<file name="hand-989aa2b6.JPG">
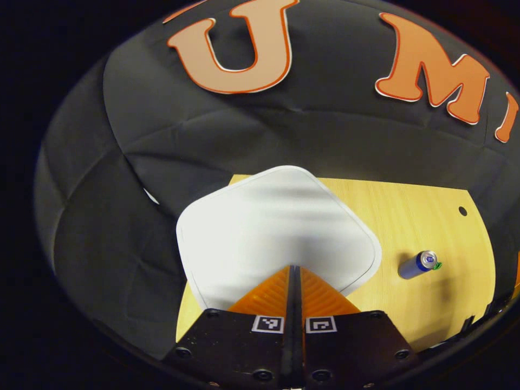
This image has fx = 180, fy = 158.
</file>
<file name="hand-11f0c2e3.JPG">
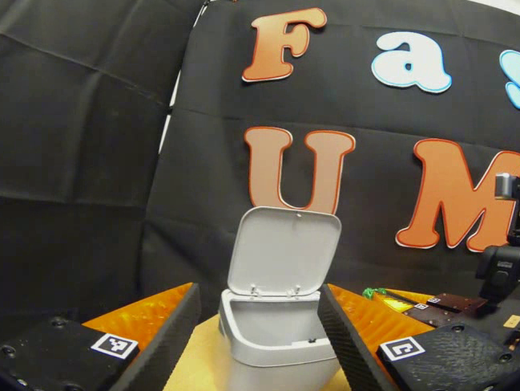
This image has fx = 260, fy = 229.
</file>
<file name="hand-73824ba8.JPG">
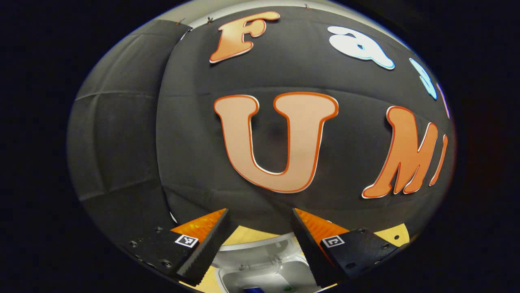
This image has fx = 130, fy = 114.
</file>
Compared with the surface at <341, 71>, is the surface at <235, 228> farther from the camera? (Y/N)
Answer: Y
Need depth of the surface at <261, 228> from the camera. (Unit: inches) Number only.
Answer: 20.8
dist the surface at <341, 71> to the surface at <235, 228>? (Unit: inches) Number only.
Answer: 35.4
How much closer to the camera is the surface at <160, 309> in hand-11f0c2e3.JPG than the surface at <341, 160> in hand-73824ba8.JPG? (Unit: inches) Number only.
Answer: 7.4
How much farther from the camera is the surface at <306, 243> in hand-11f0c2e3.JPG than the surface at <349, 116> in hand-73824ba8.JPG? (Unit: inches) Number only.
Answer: 8.7
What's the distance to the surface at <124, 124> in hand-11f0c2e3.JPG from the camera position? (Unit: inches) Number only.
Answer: 26.3
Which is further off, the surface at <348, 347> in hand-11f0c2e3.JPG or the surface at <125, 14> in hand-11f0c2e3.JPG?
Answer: surface at <125, 14> in hand-11f0c2e3.JPG
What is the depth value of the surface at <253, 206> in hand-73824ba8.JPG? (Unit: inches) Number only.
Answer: 18.3
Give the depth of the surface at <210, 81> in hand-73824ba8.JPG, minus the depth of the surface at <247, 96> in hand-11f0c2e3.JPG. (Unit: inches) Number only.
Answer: -16.0
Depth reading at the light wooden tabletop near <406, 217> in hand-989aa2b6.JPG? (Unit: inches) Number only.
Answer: 16.8
